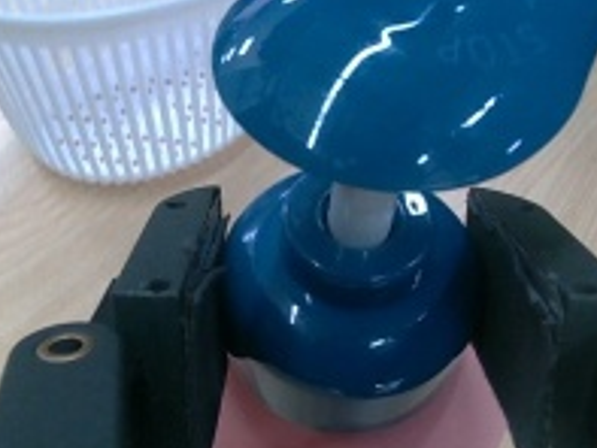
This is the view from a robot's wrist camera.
- What's the distance from my viewpoint to point 231,158 (mm)? No need to be exact. Tell me briefly.
- Depth: 321 millimeters.
- Check which of point 80,213 and point 59,92 is farther from the camera. Answer in a sentence.
- Point 80,213 lies farther out.
- Taking point 83,398 as the reference, how far behind it is point 31,273 in depth (mm)? No need to be exact. Tell me briefly.
- by 217 millimeters
- From where this photo was taken, how far away is point 89,298 (mm)? No need to be exact. Answer in a sentence.
- It's roughly 274 millimeters from the lens.
- I need the actual distance from point 231,158 to point 80,213, not the on-screen one. I need it in mm. No need to be exact. Tell me briefly.
- roughly 75 millimeters
- distance camera point 80,258
I need it in mm. No need to be exact. Answer in a sentence.
- The camera is 286 millimeters from point 80,258.
- What is the Euclidean distance between point 89,298 and point 83,398 (mm)? No need to be exact. Answer in a sentence.
- I'd say 220 millimeters.
- How far is it from point 59,92 over to point 80,258 (mm)? No need to be exact. Tell me briefly.
- Just about 72 millimeters.
